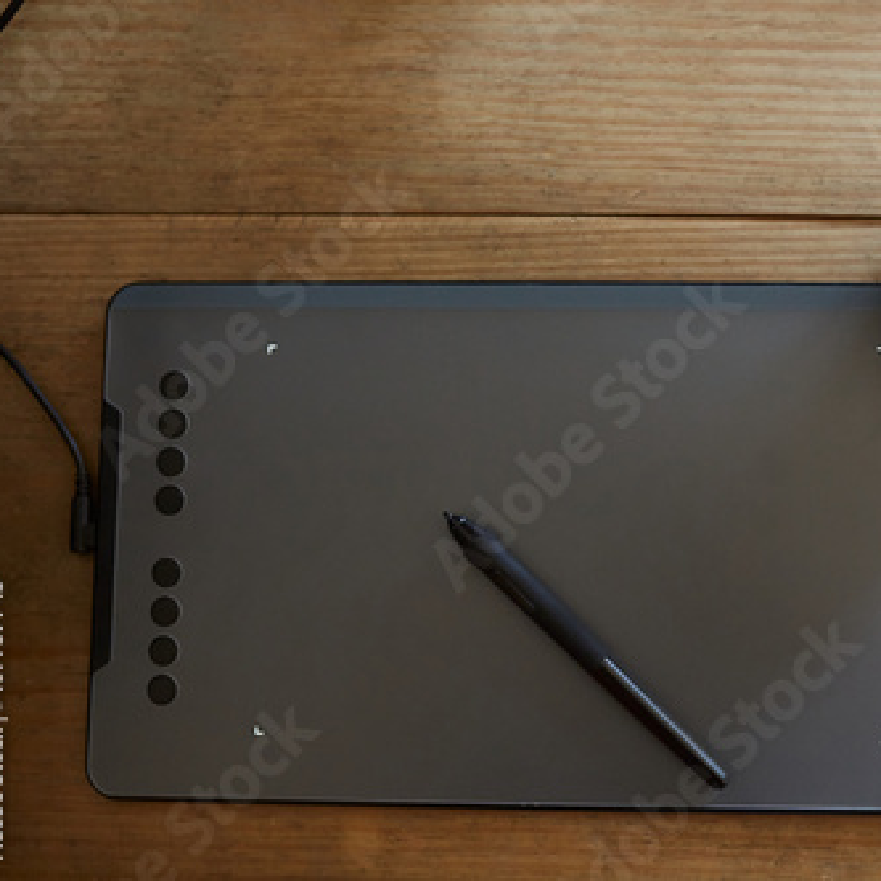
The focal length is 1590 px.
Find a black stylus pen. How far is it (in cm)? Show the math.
Location: (575, 638)
Opposite edges: (445, 511), (723, 784)
Span in the image = √((723 - 445)² + (784 - 511)²) = 390 px
Real span ≈ 14.6 cm
Distance from the camera = focal length × real span / span in the image = 1590 × 14.6 / 390 = 59.5 cm
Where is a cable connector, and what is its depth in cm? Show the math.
Location: (83, 517)
Opposite edges: (83, 474), (83, 551)
Span in the image = 551 - 474 = 77 px
Real span ≈ 2.9 cm
Distance from the camera = focal length × real span / span in the image = 1590 × 2.9 / 77 = 59.9 cm
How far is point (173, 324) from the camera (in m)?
0.614
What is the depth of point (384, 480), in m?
0.608
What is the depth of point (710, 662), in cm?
59.8
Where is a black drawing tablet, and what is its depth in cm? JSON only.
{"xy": [588, 482], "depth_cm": 60.4}
